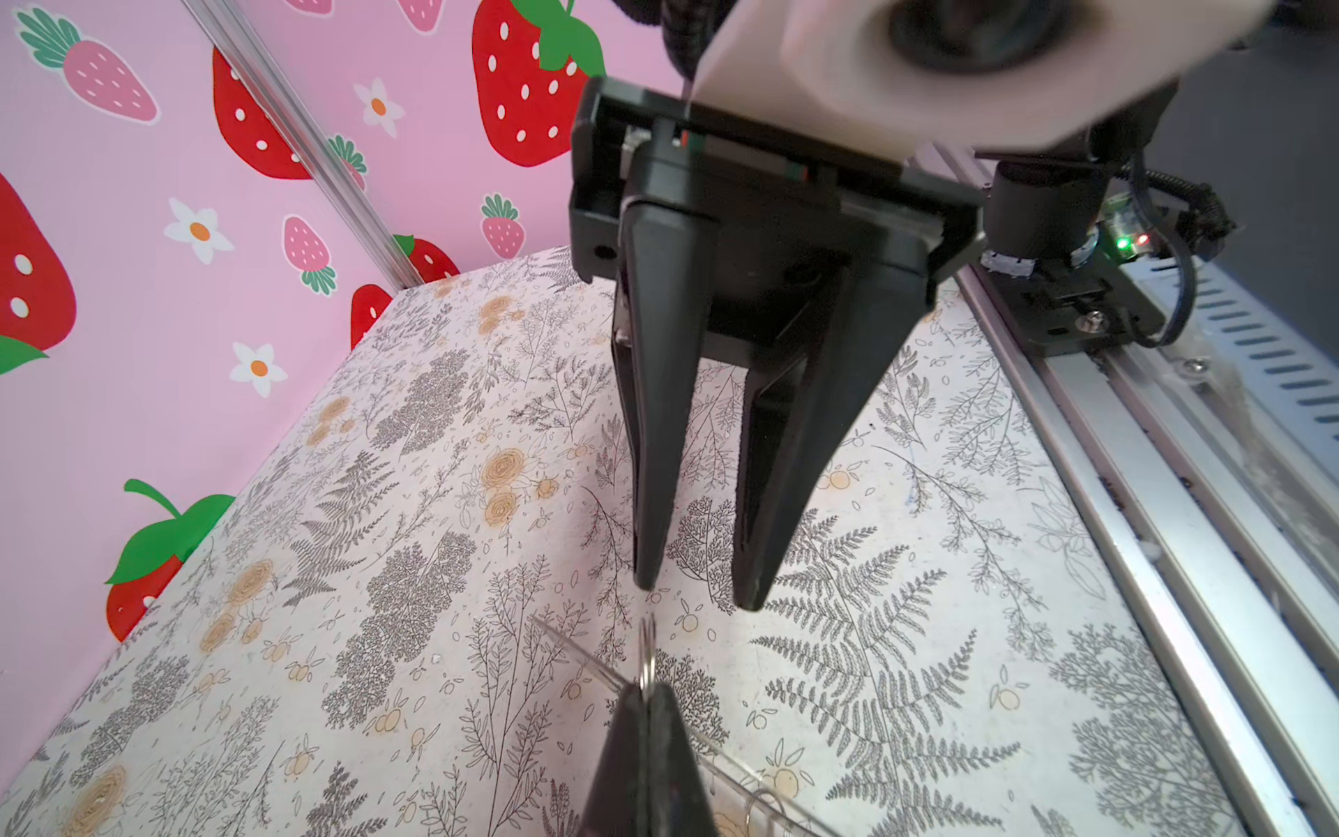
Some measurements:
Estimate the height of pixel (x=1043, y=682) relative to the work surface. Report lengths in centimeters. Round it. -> 0 cm.
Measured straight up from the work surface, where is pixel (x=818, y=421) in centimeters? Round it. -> 17 cm.
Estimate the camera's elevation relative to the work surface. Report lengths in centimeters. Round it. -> 25 cm.
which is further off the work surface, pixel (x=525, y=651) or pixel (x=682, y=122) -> Pixel (x=682, y=122).
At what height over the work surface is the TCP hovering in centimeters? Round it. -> 15 cm.
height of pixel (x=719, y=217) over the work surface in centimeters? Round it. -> 21 cm.
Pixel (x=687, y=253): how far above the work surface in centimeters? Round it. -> 20 cm.
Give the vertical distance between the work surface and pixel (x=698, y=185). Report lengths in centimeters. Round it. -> 21 cm.
